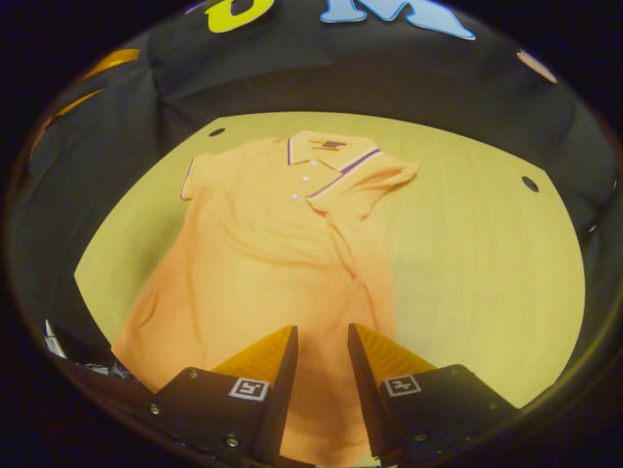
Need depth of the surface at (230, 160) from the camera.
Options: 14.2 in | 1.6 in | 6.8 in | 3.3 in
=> 14.2 in
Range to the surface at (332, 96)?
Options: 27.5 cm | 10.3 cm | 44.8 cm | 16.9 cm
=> 44.8 cm
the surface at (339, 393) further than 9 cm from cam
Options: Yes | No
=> Yes
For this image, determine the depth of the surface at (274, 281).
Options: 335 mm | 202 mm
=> 202 mm
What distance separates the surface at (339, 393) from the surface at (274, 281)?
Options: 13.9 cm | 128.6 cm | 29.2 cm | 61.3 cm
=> 13.9 cm
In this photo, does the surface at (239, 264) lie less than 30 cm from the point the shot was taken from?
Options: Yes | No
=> Yes
